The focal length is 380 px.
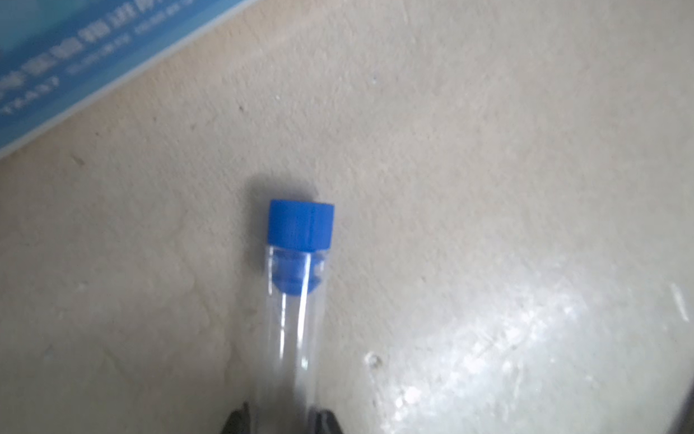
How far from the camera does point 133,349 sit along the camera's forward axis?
0.288 feet

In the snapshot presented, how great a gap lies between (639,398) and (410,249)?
0.073 m

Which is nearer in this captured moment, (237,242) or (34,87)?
(34,87)

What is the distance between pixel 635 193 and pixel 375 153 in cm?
7.1

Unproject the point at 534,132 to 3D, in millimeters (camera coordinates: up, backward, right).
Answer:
(21, -109, 48)

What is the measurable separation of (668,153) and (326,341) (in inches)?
4.04

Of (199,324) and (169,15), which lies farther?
(199,324)

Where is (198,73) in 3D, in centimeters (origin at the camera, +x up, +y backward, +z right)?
(3.4, -9.0, -3.8)

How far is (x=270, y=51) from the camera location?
0.308ft

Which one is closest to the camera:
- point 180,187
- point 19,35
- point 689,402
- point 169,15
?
point 19,35

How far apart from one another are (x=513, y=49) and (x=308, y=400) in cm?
10.1

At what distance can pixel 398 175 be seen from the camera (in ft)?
0.333

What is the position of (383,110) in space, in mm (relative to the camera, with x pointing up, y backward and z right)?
(26, -100, 9)

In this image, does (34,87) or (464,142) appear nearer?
(34,87)

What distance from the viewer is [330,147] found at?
9.8 centimetres

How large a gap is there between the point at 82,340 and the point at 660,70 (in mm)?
165

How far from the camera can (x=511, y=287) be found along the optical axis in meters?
0.108

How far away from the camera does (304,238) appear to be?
8.5cm

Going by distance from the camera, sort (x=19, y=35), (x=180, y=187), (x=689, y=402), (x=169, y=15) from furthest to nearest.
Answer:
1. (x=689, y=402)
2. (x=180, y=187)
3. (x=169, y=15)
4. (x=19, y=35)

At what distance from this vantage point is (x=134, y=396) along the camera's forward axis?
0.088 metres

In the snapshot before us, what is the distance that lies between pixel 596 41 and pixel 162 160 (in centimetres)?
11.7

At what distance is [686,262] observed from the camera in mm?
119

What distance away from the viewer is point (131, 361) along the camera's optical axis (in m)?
0.088
